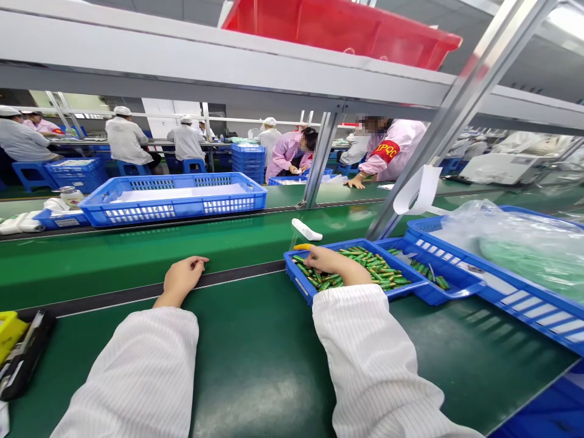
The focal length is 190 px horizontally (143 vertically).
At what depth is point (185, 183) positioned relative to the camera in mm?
913

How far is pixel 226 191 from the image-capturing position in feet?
3.30

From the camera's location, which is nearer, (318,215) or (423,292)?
(423,292)

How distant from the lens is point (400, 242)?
610 millimetres

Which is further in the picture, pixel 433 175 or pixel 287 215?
pixel 287 215

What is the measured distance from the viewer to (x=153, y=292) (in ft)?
1.17

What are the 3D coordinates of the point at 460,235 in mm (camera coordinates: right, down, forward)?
(502, 67, 671)

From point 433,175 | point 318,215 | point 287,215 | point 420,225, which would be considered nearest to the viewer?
point 433,175

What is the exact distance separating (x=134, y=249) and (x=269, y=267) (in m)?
0.42

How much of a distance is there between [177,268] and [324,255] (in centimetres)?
29.6

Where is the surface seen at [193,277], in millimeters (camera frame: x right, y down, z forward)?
(-202, 158, 358)

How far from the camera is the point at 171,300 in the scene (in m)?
0.31

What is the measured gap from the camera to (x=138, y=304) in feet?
1.06

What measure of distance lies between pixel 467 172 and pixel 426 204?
7.347ft

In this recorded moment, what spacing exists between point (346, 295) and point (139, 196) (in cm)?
95.1

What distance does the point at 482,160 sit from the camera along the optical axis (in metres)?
1.98

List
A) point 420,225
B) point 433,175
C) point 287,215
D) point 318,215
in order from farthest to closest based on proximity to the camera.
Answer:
point 318,215 > point 287,215 > point 420,225 > point 433,175

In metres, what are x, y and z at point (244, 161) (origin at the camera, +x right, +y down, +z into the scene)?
(-0.750, -1.187, 2.893)

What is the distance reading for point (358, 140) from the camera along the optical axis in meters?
4.45

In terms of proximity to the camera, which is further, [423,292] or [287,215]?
[287,215]

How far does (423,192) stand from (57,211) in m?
1.00

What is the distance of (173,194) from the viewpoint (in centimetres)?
85.2

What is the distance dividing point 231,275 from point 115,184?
786mm
